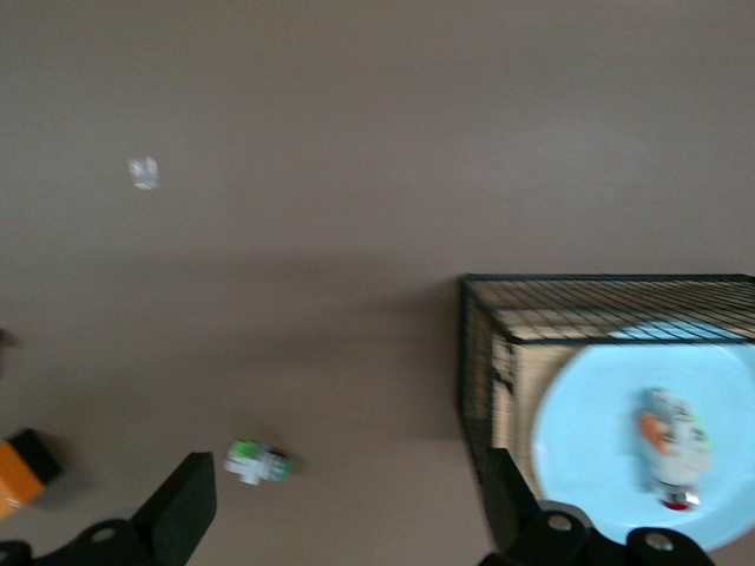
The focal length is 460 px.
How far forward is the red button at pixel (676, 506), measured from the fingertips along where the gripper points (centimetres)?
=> Roughly 17.7 centimeters
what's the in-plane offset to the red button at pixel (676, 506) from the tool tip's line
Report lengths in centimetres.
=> Right by 23.9 centimeters; down by 12.3 centimeters
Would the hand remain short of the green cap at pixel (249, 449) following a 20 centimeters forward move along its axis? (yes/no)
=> Yes
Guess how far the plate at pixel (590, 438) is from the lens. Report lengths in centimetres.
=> Roughly 35.1 centimeters
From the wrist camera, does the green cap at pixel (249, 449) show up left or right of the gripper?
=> Left
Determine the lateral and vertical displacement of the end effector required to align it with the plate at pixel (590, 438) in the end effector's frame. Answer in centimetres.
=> Right by 17.1 centimeters; down by 7.0 centimeters
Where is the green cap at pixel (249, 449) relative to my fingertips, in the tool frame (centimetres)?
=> Left by 14.3 centimeters; down by 15.7 centimeters; forward by 35.2 centimeters
